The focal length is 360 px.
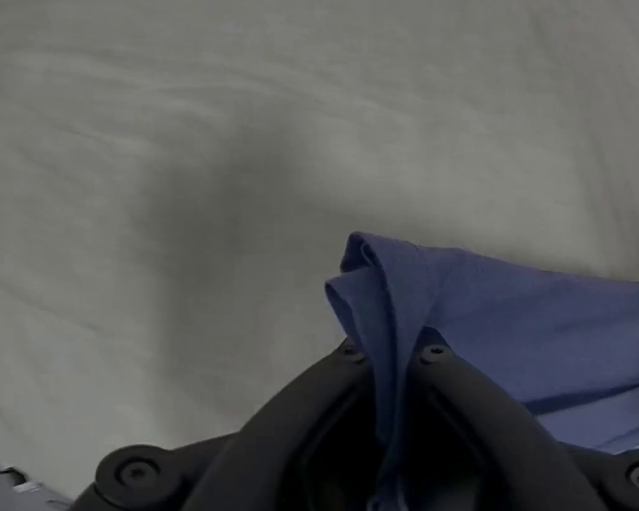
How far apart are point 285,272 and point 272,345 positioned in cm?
4.1

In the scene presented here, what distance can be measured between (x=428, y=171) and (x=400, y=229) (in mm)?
48

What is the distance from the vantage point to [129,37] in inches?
8.80

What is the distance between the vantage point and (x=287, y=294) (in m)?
0.196

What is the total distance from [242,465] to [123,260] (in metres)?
0.166

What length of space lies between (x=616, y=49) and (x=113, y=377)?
640 mm

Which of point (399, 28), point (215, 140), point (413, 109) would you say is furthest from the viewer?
point (399, 28)

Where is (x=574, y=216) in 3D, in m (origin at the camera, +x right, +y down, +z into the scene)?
(0.198, -0.022, 0.230)

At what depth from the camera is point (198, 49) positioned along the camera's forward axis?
0.228m

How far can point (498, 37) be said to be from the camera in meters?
0.273

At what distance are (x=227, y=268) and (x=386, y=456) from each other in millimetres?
134

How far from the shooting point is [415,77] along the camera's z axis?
9.61 inches

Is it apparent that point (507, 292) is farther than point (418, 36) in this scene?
No

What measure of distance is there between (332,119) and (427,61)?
0.107 metres

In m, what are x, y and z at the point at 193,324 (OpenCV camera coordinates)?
(-0.068, 0.039, 0.188)

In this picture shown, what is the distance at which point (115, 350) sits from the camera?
0.587 ft

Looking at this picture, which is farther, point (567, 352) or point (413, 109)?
point (413, 109)

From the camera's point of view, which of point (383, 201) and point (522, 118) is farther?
point (522, 118)

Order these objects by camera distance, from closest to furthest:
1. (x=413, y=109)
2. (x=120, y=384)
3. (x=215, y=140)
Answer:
(x=120, y=384) < (x=215, y=140) < (x=413, y=109)

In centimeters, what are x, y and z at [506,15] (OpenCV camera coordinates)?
(19.9, -26.0, 28.8)

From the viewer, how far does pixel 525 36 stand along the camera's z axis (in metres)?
0.282

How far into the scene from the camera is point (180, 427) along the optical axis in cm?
17.4

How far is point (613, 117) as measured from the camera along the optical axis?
268 mm
